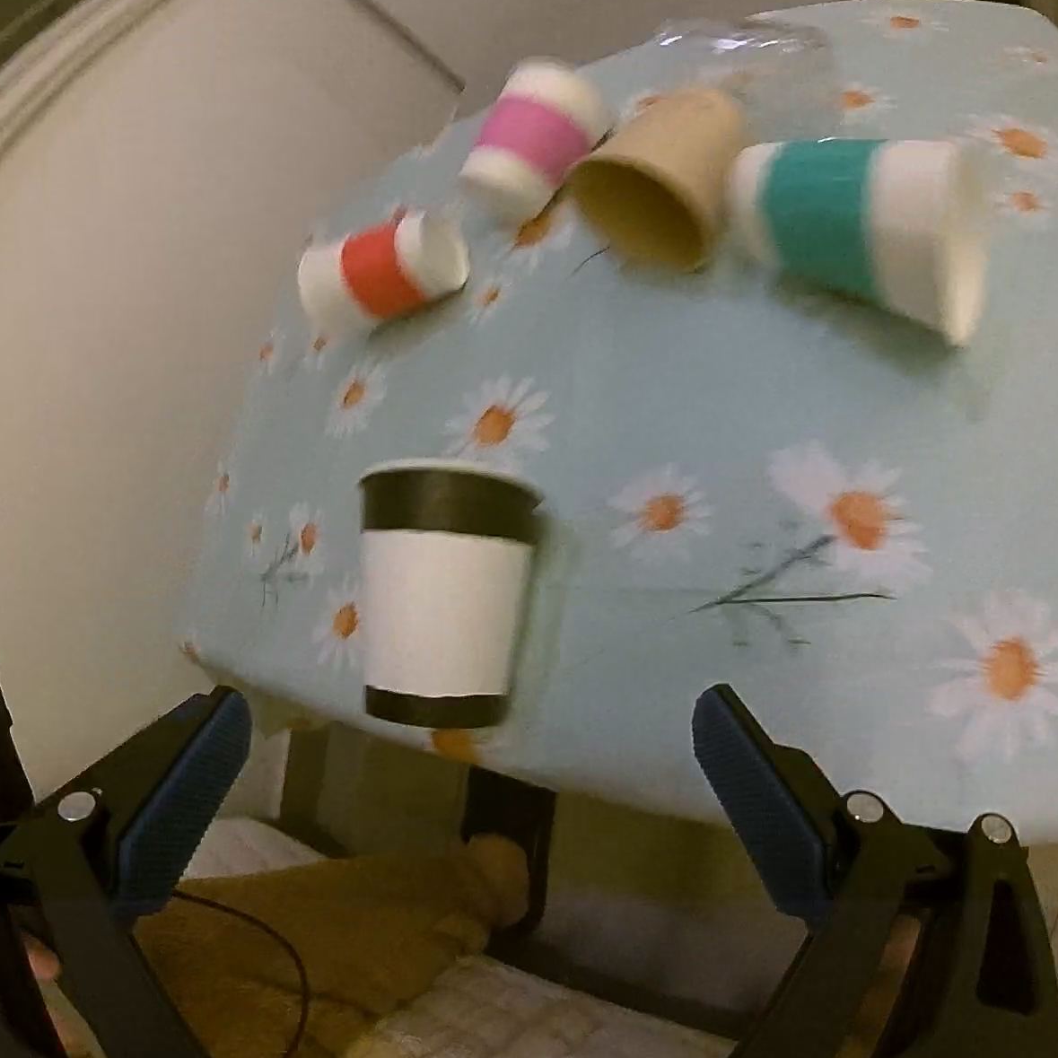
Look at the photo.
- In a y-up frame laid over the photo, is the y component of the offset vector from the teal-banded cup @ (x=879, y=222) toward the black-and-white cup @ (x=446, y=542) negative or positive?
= negative
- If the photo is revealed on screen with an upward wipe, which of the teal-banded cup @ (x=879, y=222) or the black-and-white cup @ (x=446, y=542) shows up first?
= the black-and-white cup
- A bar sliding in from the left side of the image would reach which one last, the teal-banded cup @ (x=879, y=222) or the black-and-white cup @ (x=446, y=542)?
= the teal-banded cup
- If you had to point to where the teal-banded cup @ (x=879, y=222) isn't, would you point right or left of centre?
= left
